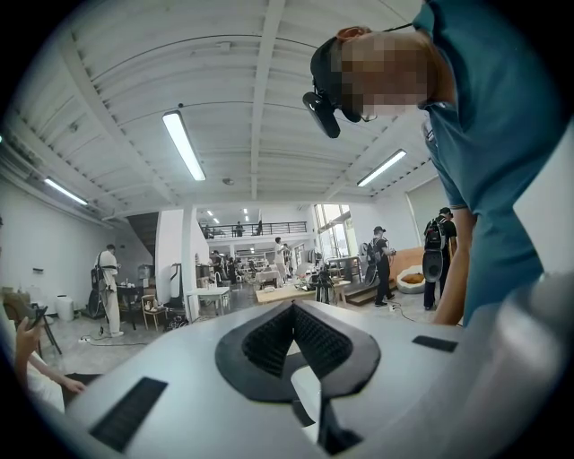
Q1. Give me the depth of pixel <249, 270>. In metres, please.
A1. Around 4.470 metres.

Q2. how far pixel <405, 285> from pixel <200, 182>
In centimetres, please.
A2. Straight line: 514.0 centimetres.

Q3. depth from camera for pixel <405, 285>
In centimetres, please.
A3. Its depth is about 248.1 centimetres.

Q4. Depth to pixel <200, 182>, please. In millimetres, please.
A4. Pixel <200, 182> sits about 2433 millimetres away.

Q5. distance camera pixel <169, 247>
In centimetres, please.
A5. Approximately 289.1 centimetres.

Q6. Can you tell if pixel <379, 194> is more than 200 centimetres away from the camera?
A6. Yes.

